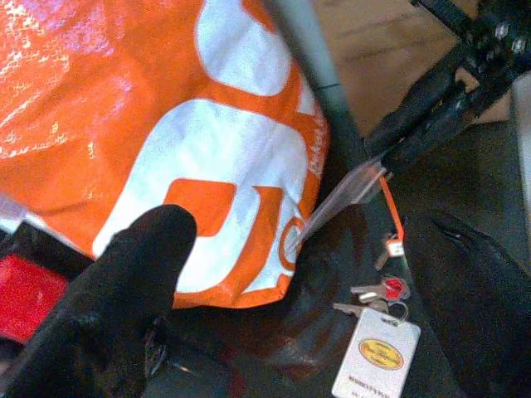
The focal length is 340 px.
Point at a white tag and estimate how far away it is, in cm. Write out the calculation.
Pixel: (377, 361)
Edge pixels: (347, 350), (407, 373)
Apparent size = √((407 - 347)² + (373 - 350)²) = 64 px
True size ≈ 5.1 cm
Depth = focal length × true size / apparent size = 340 × 5.1 / 64 = 27.1 cm
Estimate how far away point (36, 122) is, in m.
0.199
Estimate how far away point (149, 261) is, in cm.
7.4
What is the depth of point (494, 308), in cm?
6.4
